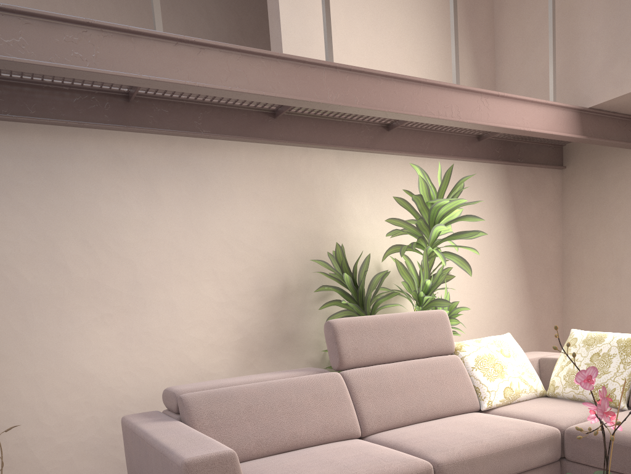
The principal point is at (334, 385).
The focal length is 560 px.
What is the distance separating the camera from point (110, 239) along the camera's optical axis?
3.06 meters

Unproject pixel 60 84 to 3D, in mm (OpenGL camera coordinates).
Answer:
(-1394, 1530, -2838)

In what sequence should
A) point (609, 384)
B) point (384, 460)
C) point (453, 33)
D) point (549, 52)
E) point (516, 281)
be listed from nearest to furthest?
1. point (384, 460)
2. point (609, 384)
3. point (453, 33)
4. point (549, 52)
5. point (516, 281)

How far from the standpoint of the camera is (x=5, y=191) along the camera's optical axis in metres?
2.79

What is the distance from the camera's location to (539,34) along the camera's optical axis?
13.5 feet

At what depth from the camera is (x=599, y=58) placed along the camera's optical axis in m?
3.76

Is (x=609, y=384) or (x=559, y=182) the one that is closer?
(x=609, y=384)

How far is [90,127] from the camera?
9.65ft

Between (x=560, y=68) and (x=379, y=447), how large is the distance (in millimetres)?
3313

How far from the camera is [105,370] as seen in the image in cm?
311

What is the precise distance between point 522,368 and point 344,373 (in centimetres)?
114

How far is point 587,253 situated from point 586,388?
3.92 m

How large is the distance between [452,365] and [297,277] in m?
1.22

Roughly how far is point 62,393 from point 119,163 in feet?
4.22

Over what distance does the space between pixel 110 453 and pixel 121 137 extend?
174 centimetres

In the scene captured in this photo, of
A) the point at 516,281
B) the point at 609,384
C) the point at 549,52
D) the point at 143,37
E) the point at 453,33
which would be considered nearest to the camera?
the point at 143,37

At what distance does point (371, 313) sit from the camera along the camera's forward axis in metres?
3.49

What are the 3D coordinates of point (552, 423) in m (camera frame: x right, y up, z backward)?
(1.06, -0.18, -2.72)

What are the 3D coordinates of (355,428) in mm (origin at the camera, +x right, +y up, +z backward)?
(99, -197, -2649)

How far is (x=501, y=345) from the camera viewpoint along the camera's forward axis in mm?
3258

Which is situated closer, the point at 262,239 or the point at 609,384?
the point at 609,384

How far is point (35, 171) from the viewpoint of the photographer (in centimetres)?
285

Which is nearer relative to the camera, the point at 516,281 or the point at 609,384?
the point at 609,384
